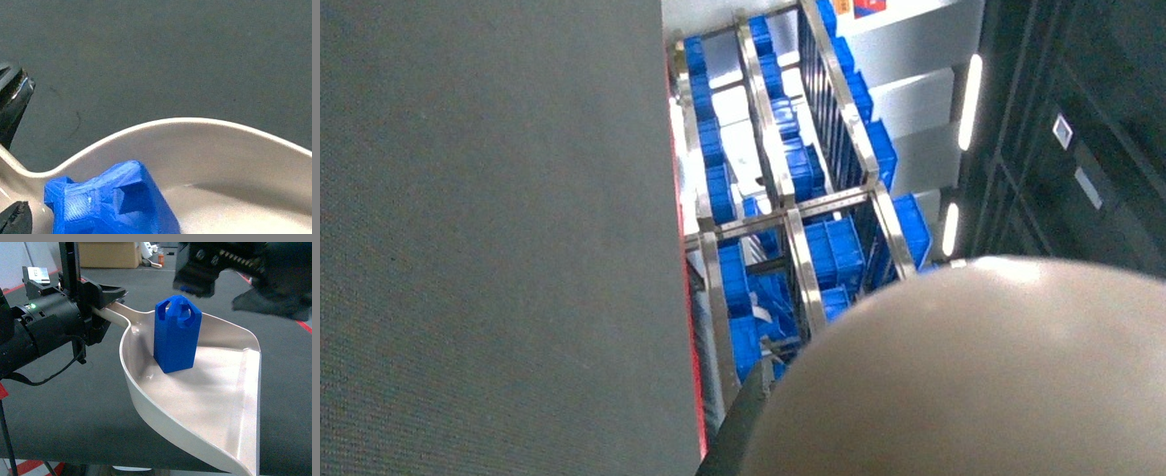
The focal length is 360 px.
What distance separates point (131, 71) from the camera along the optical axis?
469mm

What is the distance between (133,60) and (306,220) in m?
0.34

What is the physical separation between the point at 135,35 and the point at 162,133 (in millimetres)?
345

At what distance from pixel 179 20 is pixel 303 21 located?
0.513ft

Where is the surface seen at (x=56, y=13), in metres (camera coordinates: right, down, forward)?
(-0.165, -0.173, 0.602)

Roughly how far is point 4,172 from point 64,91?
0.31m

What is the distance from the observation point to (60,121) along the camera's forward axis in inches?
18.14

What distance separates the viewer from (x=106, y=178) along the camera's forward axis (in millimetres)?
152

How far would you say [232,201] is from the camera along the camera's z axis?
202 millimetres

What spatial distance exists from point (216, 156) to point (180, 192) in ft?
0.11

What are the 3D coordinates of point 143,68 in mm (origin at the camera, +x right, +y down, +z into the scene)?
(-15, -62, 464)

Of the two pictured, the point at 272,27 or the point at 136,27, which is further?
the point at 136,27

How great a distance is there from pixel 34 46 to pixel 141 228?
489 millimetres

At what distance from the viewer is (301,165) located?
171 mm

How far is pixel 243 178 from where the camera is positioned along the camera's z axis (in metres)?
0.20

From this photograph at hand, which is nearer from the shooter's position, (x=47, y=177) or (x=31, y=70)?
(x=47, y=177)

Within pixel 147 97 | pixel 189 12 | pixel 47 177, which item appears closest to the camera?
pixel 47 177

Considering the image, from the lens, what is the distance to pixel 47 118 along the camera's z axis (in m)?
0.47

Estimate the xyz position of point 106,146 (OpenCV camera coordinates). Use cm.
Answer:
(-2.5, 1.5, 18.3)

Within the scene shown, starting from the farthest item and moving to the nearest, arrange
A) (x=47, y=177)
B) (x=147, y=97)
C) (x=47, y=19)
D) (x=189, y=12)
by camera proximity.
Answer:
(x=47, y=19)
(x=189, y=12)
(x=147, y=97)
(x=47, y=177)

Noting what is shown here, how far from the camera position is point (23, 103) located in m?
0.21

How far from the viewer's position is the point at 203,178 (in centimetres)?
20.5

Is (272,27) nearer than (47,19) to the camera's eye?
Yes
